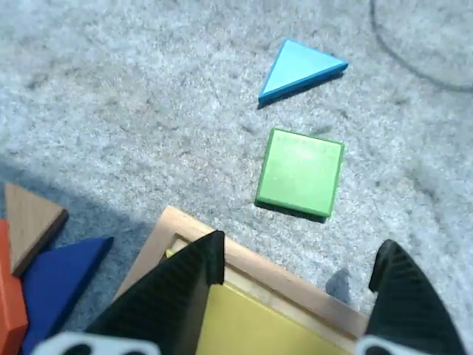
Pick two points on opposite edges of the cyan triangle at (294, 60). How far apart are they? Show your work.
True span ≈ 2.4 cm
Opposite edges: (286, 40), (305, 86)
Span in pixels = sqrt((305 - 286)^2 + (86 - 40)^2) = 50 px
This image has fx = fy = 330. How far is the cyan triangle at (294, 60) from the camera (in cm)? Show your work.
Depth = focal length * true span / span in pixels = 330 * 2.4 / 50 = 15.8 cm
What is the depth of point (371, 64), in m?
0.170
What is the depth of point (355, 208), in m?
0.158
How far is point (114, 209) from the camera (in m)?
0.162
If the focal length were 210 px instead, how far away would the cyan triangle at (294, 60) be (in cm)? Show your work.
Depth = focal length * true span / span in pixels = 210 * 2.4 / 50 = 10.1 cm
